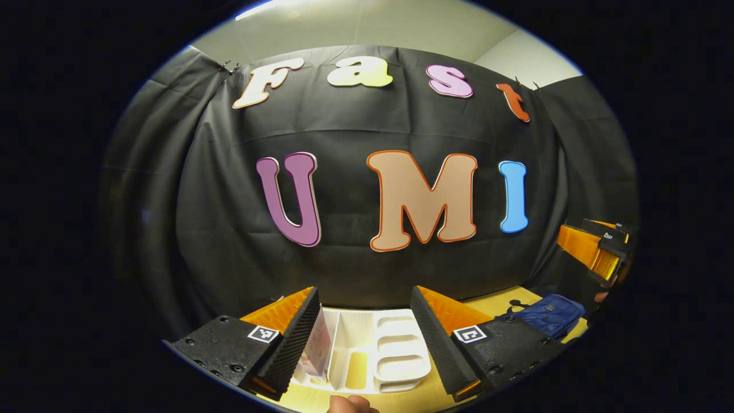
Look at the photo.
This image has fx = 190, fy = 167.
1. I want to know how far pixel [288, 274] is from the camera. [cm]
59.5 centimetres
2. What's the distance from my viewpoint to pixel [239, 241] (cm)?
55.0 centimetres
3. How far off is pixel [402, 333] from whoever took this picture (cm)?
31.1 centimetres
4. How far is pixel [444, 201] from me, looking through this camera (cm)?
50.2 centimetres
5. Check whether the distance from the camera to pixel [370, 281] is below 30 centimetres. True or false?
false
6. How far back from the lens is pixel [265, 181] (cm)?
53.1 centimetres
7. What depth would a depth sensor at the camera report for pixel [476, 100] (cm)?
48.7 centimetres
